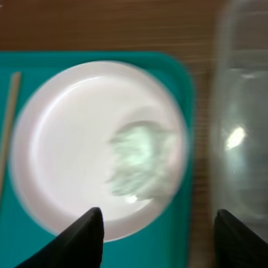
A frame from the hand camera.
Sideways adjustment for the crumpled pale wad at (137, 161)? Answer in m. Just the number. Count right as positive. -0.022
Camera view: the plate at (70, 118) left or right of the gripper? left
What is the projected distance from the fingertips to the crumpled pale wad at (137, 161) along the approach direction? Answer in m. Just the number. 0.146
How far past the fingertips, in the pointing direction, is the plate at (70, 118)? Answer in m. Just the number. 0.181
